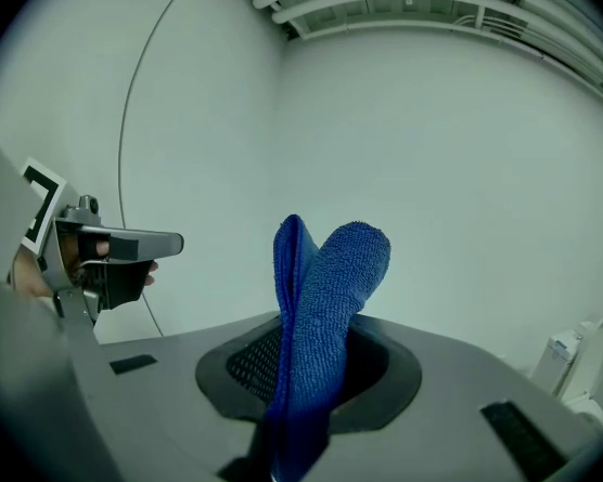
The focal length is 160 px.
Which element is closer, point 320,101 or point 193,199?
point 193,199

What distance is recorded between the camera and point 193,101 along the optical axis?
45.5 centimetres

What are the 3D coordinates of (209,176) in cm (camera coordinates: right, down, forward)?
(-38.6, -26.7, 61.2)

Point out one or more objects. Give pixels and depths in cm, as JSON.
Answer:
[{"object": "blue cloth", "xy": [320, 321], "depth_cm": 7.7}]

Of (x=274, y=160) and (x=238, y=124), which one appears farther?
(x=274, y=160)

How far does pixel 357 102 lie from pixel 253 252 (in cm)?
101.5

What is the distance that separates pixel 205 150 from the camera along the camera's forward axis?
1.864 feet

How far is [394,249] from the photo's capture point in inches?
27.19

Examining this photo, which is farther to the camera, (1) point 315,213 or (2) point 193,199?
(1) point 315,213

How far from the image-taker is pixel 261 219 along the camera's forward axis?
37.90 inches

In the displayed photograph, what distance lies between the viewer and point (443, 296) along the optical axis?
604 mm

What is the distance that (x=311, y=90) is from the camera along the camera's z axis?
0.774m

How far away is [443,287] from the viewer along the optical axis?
60.2 cm

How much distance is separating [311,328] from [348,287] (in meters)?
0.030

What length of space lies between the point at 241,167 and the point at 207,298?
2.103 ft

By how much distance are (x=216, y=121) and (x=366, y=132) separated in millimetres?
705

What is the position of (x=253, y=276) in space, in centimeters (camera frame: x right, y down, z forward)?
(-28.2, 20.9, 93.5)

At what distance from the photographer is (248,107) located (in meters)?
0.718
